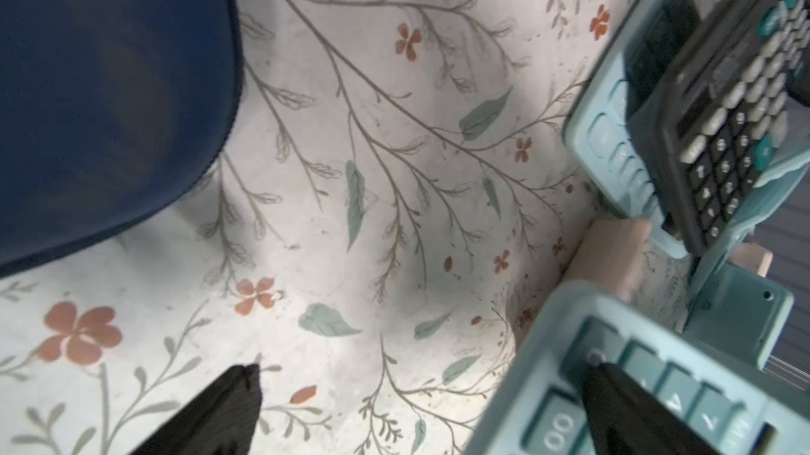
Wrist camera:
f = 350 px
How much do the fingers need to go left or right to get in line with the black calculator @ 765,52 (m)? Format: JSON Positive means right.
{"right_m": 0.201}
End effector frame, image vertical: up or down toward the black calculator @ 765,52? Format: JSON
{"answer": "up"}
How far ahead along the tool axis is the black calculator @ 765,52 from the TCP (m)? Format: JSON
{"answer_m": 0.148}
